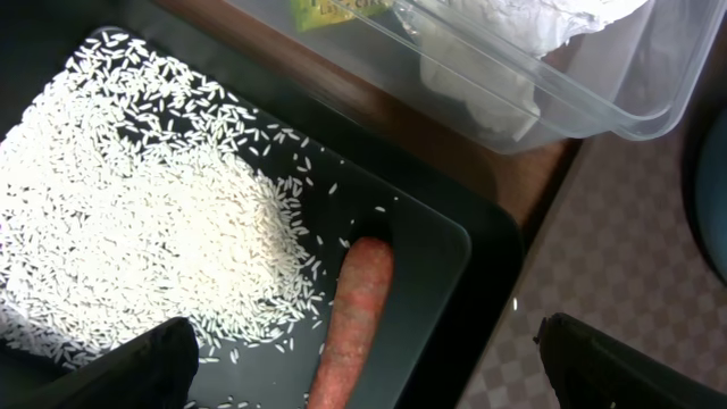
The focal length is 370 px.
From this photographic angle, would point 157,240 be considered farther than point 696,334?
No

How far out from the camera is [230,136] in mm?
205

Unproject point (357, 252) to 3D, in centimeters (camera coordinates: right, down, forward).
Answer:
(-0.5, 2.5, 19.2)

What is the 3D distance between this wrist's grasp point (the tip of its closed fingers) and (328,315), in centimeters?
11.7

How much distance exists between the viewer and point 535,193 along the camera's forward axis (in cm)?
23.8

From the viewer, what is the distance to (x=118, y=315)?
0.19 meters

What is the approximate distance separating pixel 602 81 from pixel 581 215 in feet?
0.29

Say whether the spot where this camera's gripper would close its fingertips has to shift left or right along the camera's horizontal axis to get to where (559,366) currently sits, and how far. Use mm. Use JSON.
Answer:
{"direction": "right", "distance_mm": 45}

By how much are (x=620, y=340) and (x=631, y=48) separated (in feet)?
0.59

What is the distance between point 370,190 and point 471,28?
10.6 centimetres

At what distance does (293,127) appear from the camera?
0.21 meters

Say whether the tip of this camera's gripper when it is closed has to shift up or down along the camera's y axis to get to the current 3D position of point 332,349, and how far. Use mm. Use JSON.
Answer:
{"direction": "down", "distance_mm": 40}

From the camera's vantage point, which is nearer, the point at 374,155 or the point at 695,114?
the point at 374,155

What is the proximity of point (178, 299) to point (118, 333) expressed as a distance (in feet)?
0.11

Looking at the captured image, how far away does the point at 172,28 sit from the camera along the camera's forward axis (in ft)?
0.59

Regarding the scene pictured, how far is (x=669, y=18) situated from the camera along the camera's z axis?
6.82 inches

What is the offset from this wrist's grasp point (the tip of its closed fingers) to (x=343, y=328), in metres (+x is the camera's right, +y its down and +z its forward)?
(-0.011, 0.029, 0.091)

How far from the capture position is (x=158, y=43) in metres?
0.20

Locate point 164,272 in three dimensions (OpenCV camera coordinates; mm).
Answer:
(-107, 35, 195)

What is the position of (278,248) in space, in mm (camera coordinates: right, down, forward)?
(-49, 24, 205)

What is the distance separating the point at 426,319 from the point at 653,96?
0.16m

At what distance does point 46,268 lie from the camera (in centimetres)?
18.6

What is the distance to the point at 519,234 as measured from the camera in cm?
18.7

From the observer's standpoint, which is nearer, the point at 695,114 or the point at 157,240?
the point at 157,240

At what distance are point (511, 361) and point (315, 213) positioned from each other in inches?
5.90
